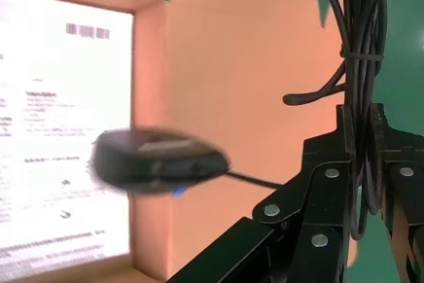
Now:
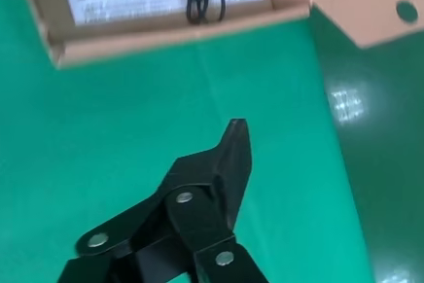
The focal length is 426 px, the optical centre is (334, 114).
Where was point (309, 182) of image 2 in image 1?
out of view
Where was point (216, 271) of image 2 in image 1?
on the gripper
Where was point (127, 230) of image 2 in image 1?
on the gripper
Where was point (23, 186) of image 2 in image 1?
out of view
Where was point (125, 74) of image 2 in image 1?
out of view
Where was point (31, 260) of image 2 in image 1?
out of view
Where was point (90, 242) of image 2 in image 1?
on the gripper
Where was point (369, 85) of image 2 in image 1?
out of view
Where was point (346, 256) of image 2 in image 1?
out of view
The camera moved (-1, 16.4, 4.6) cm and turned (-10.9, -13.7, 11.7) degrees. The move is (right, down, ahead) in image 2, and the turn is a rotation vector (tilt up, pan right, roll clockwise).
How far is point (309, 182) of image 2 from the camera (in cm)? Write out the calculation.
Same point in image 1: out of view, so can't triangulate
Depth ≈ 38.5 cm
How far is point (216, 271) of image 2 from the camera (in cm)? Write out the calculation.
Same point in image 1: it moves with the camera, so can't triangulate
Depth ≈ 8.3 cm
